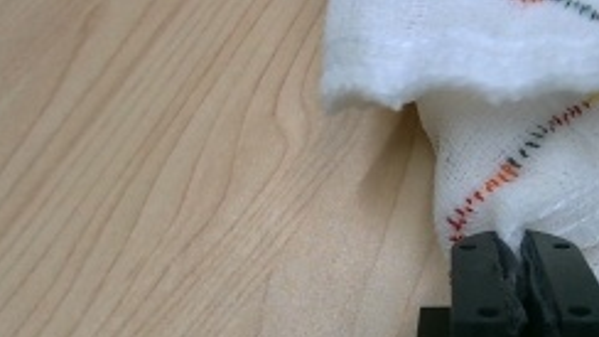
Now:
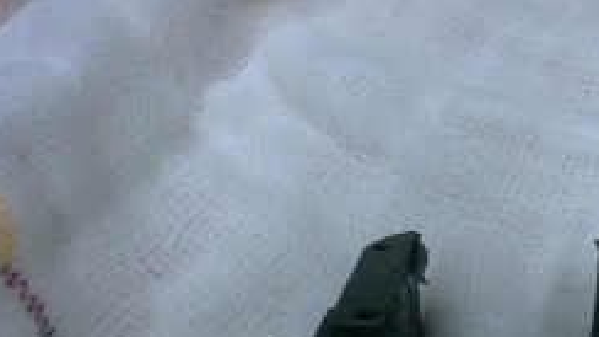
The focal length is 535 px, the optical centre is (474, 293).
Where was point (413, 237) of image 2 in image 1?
on the gripper
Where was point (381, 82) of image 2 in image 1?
out of view
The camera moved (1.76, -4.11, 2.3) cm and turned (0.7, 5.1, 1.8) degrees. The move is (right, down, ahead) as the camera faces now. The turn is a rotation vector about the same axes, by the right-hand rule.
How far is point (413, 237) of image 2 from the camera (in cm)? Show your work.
Match in image 1: it moves with the camera, so can't triangulate
Depth by eye: about 9.7 cm
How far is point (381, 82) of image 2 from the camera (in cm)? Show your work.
Match in image 1: out of view, so can't triangulate
Depth by eye: about 12.5 cm
